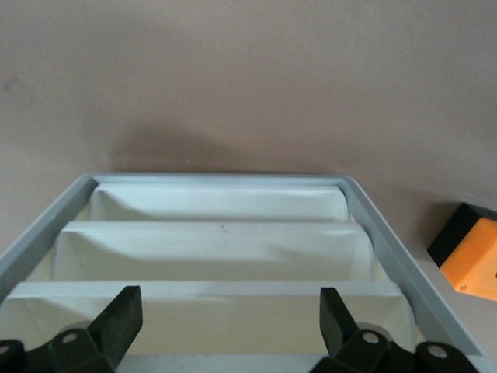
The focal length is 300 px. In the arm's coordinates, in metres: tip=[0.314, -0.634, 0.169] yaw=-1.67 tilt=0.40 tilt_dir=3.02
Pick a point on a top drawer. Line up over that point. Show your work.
Top drawer: at (226, 293)
Where the gripper would land: (242, 170)
Gap right in the image ≈ -0.006 m
Gap up in the image ≈ -0.014 m
Image right, in the arm's axes = (cos(yaw), sin(yaw)) = (cos(-1.67), sin(-1.67)) = (-0.099, -0.995)
Image up, in the arm's axes = (-sin(yaw), cos(yaw)) = (0.995, -0.099)
Move = gap right * image right + gap up * image up = -0.006 * (-0.099, -0.995) + (-0.014) * (0.995, -0.099) = (-0.013, 0.007) m
Target = tip + move = (0.314, -0.634) + (-0.013, 0.007) = (0.301, -0.627) m
Length of the move = sqrt((-0.013)^2 + 0.007^2) = 0.015 m
Lined up already (within 0.02 m)? 0.015 < 0.02, so yes
